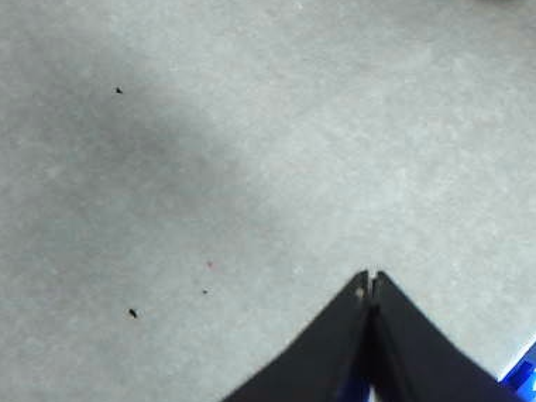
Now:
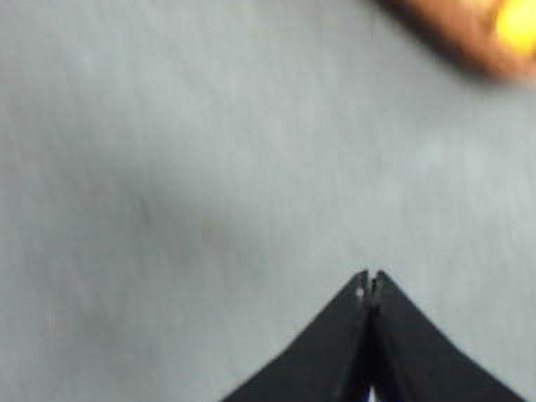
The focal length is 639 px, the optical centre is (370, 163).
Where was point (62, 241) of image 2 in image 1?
[32, 117]
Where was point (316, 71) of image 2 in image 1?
out of view
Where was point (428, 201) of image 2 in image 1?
[412, 106]
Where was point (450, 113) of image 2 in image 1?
[442, 19]
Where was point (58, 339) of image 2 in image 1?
[25, 213]
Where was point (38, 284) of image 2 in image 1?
[5, 157]
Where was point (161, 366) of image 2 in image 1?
[131, 247]
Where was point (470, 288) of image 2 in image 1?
[448, 194]
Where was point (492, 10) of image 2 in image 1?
out of view
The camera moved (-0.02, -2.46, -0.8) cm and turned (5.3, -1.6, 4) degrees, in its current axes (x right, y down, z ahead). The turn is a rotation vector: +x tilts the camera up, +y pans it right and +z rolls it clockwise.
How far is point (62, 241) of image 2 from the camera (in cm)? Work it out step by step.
Match in image 1: (32, 117)
Lens distortion: small
Corrected for the turn = (32, 117) rotated by (-5.3, 1.6, -4) degrees = (54, 199)
Shift in y = 199 - 241 = -42 px
Pixels from centre = 199 - 163 = 36 px
Depth = (focal length * move down - pixels from centre * move ahead) / shift = (639 * (-2.46) - 36 * (-0.8)) / (-42) = (-1571.94 - (-28.8)) / (-42) = -1543.14 / (-42) = 36.7 cm
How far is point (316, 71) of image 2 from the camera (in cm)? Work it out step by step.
Match in image 1: out of view, so can't triangulate
Estimated depth ≈ 42.8 cm
